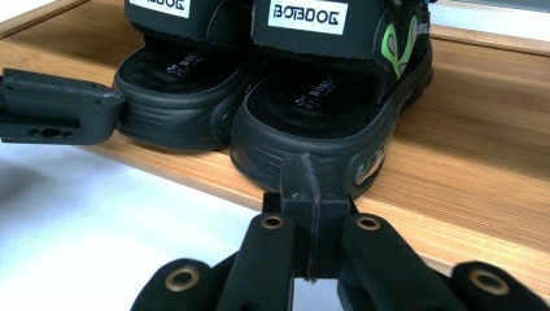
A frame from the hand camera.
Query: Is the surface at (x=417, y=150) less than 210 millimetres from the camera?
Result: yes
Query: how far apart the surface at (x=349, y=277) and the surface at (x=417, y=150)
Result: Taking depth into account, the surface at (x=349, y=277) and the surface at (x=417, y=150) are 109 millimetres apart.
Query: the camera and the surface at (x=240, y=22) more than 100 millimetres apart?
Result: yes
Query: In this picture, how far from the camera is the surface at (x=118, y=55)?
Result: The z-distance from the camera to the surface at (x=118, y=55) is 220 millimetres.
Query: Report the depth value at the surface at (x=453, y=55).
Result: The surface at (x=453, y=55) has a depth from the camera of 221 millimetres.
